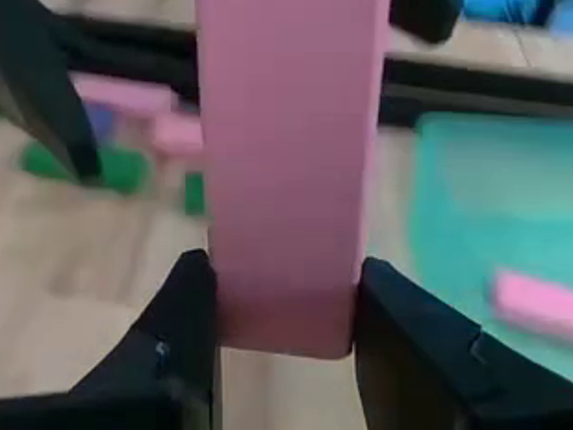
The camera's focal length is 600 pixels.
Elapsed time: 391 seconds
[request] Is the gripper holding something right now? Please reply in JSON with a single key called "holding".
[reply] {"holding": "yes"}
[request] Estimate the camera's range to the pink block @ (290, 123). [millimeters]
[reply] 85
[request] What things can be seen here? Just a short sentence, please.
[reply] There are black gripper fingers, pink blocks, green pieces, a teal container and a light wood-like surface.
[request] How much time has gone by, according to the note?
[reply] 391 seconds
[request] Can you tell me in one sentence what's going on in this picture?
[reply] A black gripper is holding a pink block upright above a pale wooden surface, with blurry colourful pieces and a teal container behind it.
